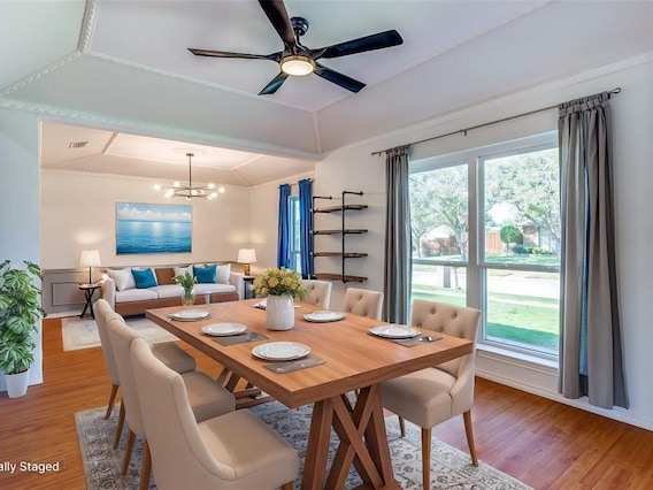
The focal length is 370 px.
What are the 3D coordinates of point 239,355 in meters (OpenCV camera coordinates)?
(-0.41, 0.53, 1.77)

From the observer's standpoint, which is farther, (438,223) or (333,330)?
(438,223)

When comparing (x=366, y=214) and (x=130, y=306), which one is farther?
(x=130, y=306)

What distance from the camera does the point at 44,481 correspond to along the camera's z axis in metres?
2.04

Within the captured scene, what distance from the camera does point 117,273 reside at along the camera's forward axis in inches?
250

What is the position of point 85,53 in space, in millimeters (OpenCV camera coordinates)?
(-2002, -1590, 3080)

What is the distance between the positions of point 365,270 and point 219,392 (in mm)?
3109

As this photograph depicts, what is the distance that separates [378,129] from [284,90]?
1243 mm

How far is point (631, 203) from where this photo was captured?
275 centimetres

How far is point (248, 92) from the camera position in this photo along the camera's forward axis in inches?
156

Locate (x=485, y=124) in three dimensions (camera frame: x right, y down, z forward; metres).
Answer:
(1.52, -1.15, 3.58)

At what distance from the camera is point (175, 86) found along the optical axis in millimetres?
3674

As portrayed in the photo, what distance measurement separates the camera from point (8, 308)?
3099 millimetres

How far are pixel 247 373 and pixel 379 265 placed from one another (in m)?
3.33

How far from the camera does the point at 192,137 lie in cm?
442

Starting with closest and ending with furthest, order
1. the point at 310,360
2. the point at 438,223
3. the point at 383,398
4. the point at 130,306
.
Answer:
the point at 310,360
the point at 383,398
the point at 438,223
the point at 130,306

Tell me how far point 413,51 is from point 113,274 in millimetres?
5781

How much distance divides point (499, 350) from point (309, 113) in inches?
133

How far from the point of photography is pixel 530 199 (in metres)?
3.48

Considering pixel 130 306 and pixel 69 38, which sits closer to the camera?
pixel 69 38

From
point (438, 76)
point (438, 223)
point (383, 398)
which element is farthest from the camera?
point (438, 223)

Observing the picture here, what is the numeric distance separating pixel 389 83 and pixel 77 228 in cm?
592

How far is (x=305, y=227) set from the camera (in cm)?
650
